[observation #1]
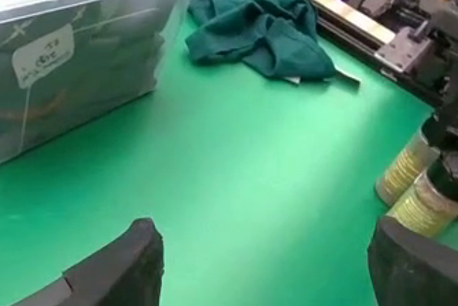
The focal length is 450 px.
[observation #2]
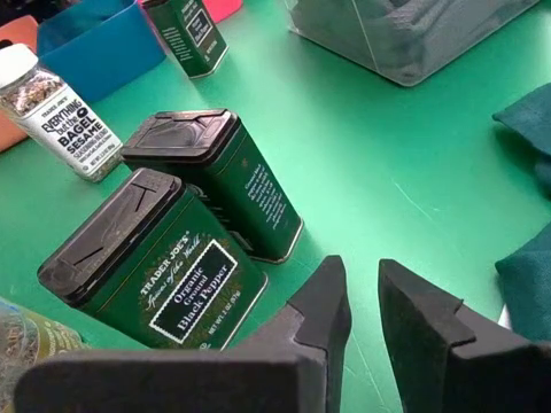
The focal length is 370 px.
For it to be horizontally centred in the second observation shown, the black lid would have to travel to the right.
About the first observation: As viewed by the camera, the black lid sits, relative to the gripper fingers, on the right.
